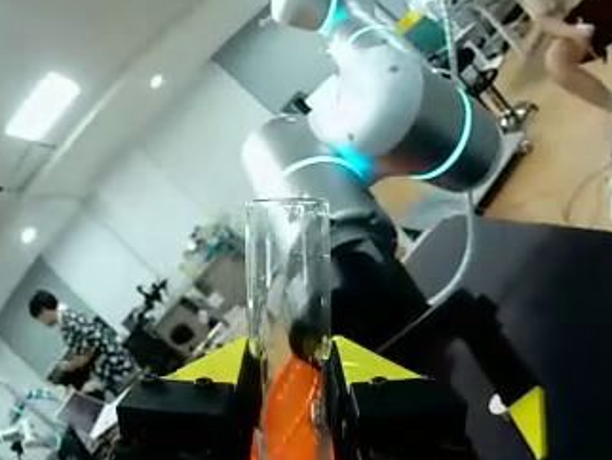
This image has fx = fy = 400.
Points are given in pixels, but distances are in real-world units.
The point at [92, 272] lies at a distance from the point at [550, 94] of about 5.58 meters.
Relative to the camera, the point at [601, 206] sits at a depth of 1.31 meters.
Of the point at [78, 306] and the point at [550, 94], the camera is closer to the point at [550, 94].
